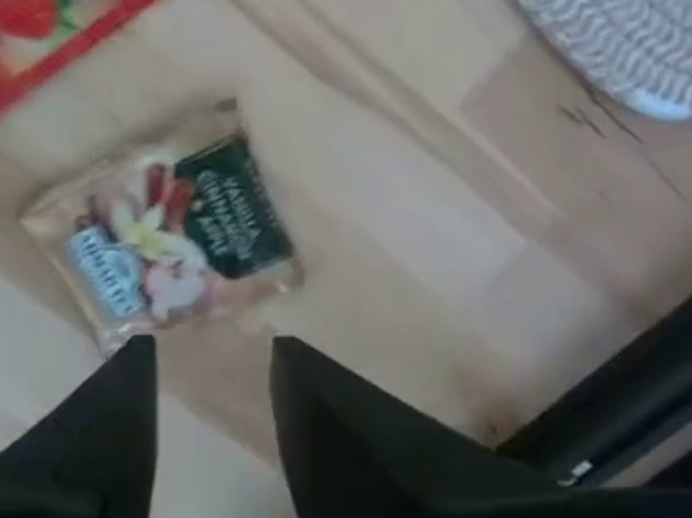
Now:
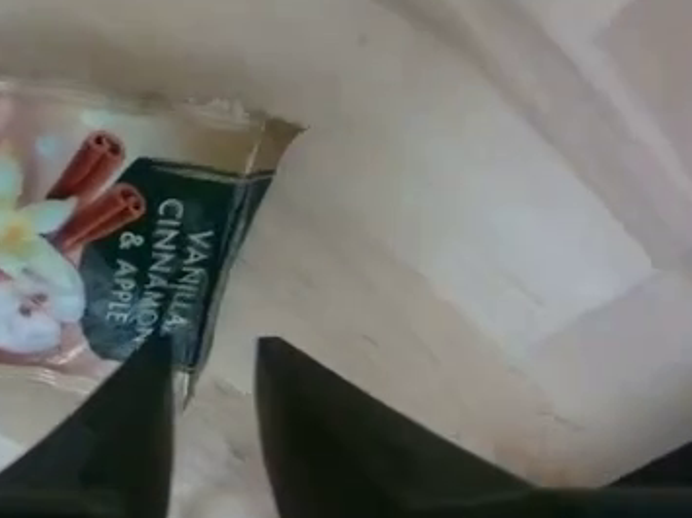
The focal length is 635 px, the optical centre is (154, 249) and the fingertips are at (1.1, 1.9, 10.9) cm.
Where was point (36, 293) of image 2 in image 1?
[175, 262]
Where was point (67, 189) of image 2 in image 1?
[153, 200]
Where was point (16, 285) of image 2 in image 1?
[164, 264]
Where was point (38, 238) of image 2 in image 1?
[157, 232]
